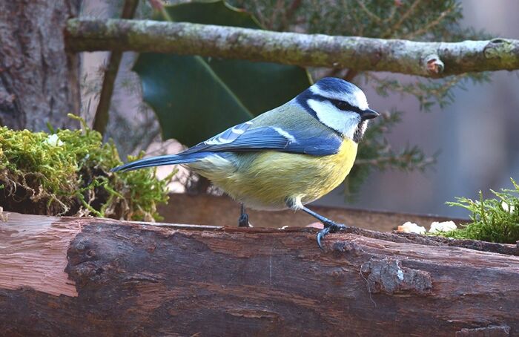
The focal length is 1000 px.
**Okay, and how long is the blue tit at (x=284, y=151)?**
Around 114 millimeters

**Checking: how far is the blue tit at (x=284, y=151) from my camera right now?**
Around 422 millimeters

